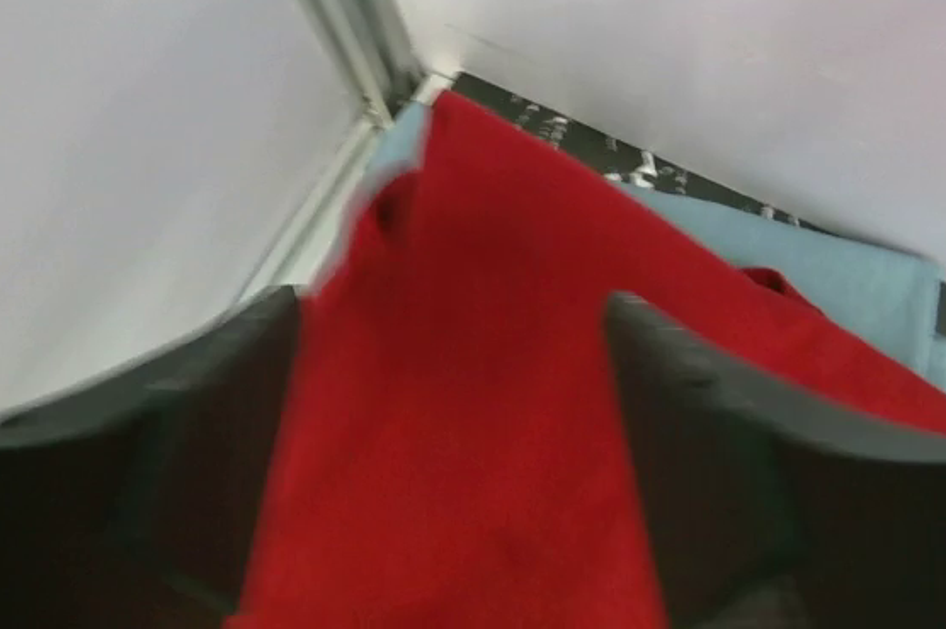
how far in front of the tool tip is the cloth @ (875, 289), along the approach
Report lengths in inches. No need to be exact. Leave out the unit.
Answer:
3
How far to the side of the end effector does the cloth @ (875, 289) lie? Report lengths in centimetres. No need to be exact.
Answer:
right: 17
